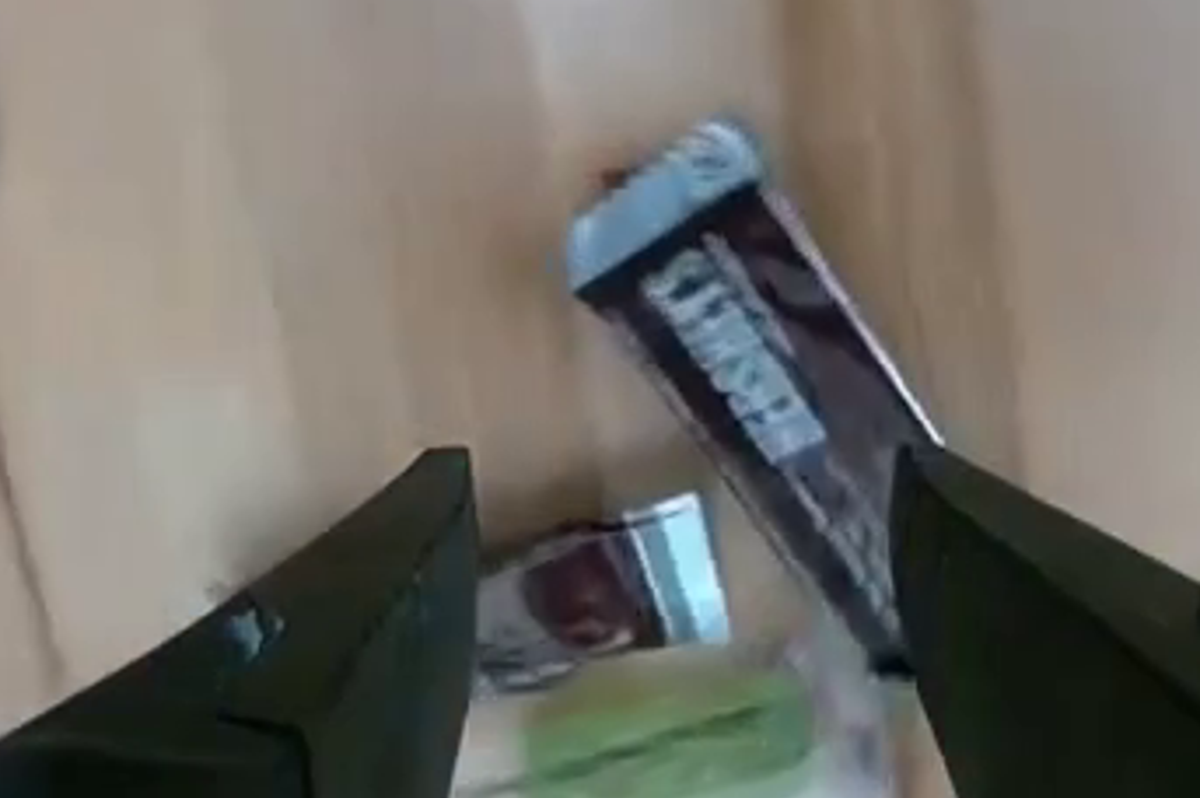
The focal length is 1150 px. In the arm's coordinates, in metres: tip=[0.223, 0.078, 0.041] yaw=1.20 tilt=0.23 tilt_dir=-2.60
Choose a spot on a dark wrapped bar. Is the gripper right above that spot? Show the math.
Dark wrapped bar: pixel (757, 372)
Going straight down, the gripper lands at: (745, 389)
Error right in the image ~ 0.002 m
Error up in the image ~ 0.002 m
Image right, in the arm's axes = (cos(yaw), sin(yaw)) = (cos(1.20), sin(1.20)) = (0.362, 0.932)
Image up, in the arm's axes = (-sin(yaw), cos(yaw)) = (-0.932, 0.362)
Move = error right * image right + error up * image up = 0.002 * (0.362, 0.932) + 0.002 * (-0.932, 0.362) = (-0.001, 0.003) m
Goal = tip + move = (0.223, 0.078) + (-0.001, 0.003) = (0.222, 0.081) m
Distance to move = sqrt((-0.001)**2 + 0.003**2) = 0.003 m
Lined up (within 0.02 m)? 0.003 < 0.02, so yes
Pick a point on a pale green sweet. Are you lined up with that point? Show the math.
Pale green sweet: pixel (662, 750)
Going straight down, the gripper lands at: (745, 389)
Error right in the image ~ -0.010 m
Error up in the image ~ -0.057 m
Image right, in the arm's axes = (cos(yaw), sin(yaw)) = (cos(1.20), sin(1.20)) = (0.362, 0.932)
Image up, in the arm's axes = (-sin(yaw), cos(yaw)) = (-0.932, 0.362)
Move = error right * image right + error up * image up = -0.010 * (0.362, 0.932) + (-0.057) * (-0.932, 0.362) = (0.050, -0.030) m
Goal = tip + move = (0.223, 0.078) + (0.050, -0.030) = (0.273, 0.048) m
Distance to move = sqrt(0.050**2 + (-0.030)**2) = 0.058 m
Lined up (within 0.02 m)? 0.058 >= 0.02, so no
